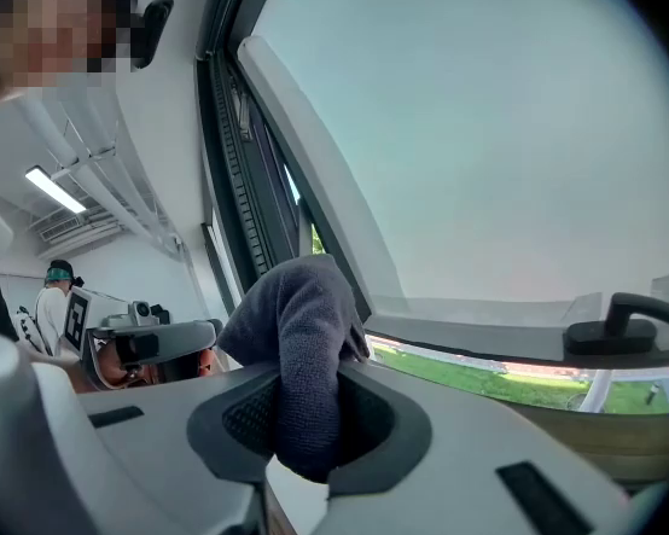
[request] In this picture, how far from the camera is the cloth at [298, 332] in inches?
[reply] 3.3
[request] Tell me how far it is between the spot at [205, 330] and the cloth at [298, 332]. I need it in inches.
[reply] 4.5
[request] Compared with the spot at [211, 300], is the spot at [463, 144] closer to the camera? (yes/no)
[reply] Yes.
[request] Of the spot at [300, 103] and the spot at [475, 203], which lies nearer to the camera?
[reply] spot at [475, 203]
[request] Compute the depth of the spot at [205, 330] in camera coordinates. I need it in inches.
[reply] 5.4
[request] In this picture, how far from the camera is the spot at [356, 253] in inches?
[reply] 13.8
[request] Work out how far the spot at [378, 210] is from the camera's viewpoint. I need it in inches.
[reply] 11.1
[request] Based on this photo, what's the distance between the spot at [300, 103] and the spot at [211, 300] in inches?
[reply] 134.5
